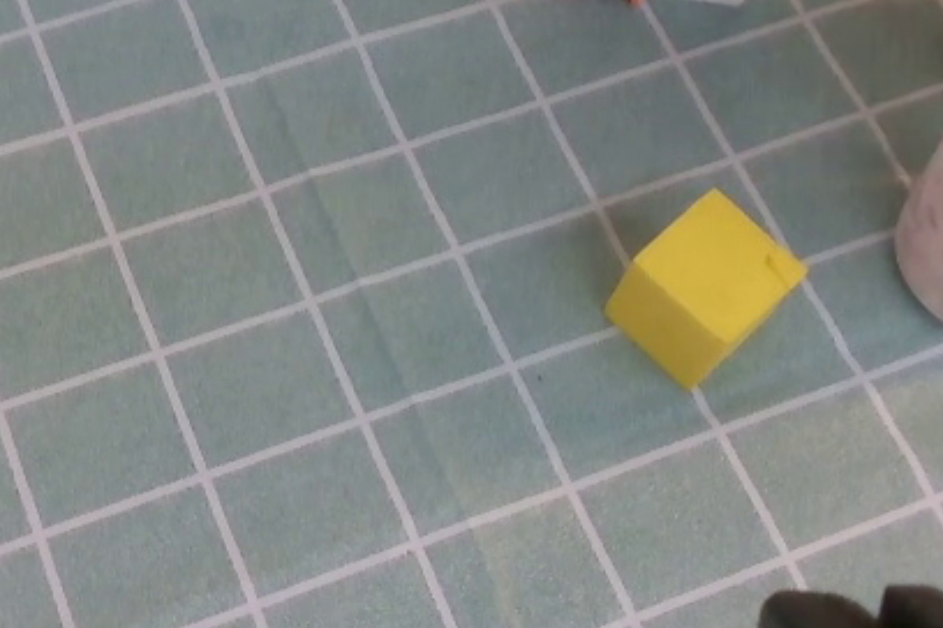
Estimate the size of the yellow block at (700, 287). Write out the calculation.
True span ≈ 4.6 cm
Endpoints: (645, 349), (757, 226)
Span in pixels = √((757 - 645)² + (349 - 226)²) = 166 px
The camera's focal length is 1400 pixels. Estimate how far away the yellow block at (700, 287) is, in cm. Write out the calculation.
Distance from the camera = focal length × true span / span in pixels = 1400 × 4.6 / 166 = 38.8 cm
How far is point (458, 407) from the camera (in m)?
0.405
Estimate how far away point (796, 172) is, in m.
0.443
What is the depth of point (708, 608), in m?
0.386
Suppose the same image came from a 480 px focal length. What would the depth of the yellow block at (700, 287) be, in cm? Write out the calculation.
Distance from the camera = focal length × true span / span in pixels = 480 × 4.6 / 166 = 13.3 cm
